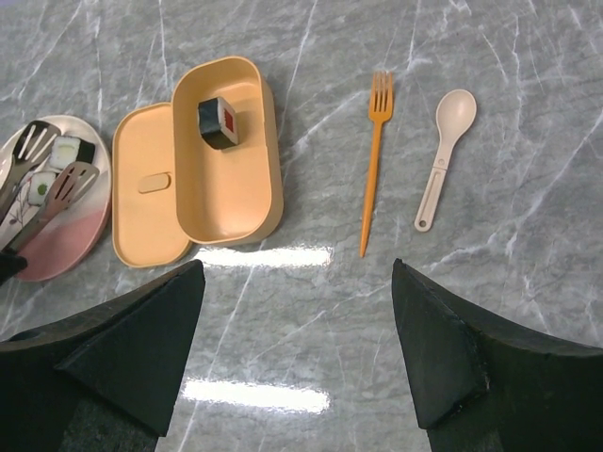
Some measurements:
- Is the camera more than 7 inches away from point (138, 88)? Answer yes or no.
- yes
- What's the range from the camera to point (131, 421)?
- approximately 3.5 inches
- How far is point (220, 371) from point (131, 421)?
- approximately 11.6 inches
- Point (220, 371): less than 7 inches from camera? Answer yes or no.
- no
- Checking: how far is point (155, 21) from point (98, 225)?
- approximately 10.5 inches
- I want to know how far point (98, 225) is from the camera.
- approximately 16.6 inches
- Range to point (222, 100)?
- approximately 14.6 inches
